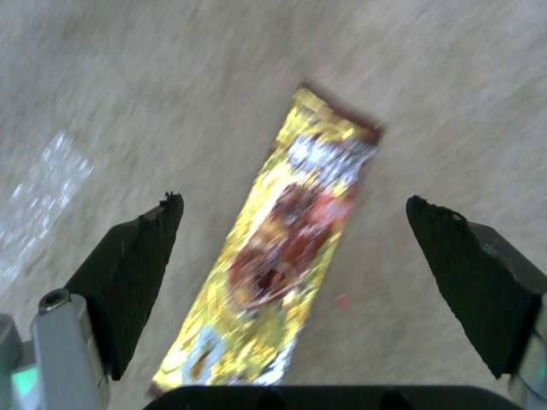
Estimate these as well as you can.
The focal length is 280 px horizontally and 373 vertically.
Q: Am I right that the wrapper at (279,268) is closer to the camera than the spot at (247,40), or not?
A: Yes.
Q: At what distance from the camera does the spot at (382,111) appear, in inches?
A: 9.0 inches.
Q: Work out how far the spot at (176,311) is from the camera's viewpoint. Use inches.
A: 8.3 inches.
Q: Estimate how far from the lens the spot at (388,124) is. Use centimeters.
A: 22.6 centimeters.
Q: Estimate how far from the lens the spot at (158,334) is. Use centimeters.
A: 20.7 centimeters.
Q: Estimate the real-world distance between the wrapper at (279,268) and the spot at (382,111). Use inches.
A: 5.1 inches.
